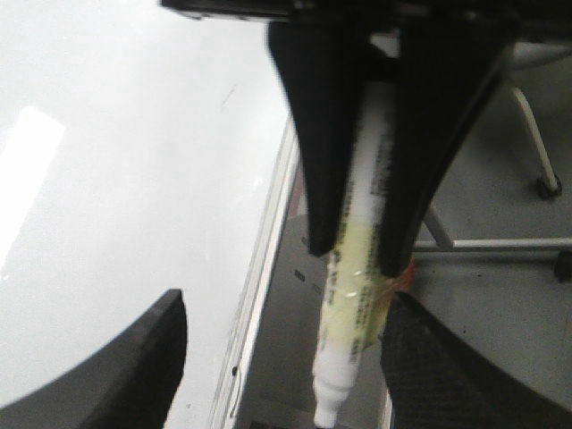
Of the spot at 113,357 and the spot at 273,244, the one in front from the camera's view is the spot at 113,357.
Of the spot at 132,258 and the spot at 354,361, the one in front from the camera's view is the spot at 354,361.
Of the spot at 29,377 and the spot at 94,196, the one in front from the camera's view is the spot at 29,377.
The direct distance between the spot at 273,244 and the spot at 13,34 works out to 11.0 in.
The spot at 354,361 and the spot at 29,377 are 9.4 in apart.
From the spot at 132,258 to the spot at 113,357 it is 10.3 in.
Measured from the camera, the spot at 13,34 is 14.6 in away.
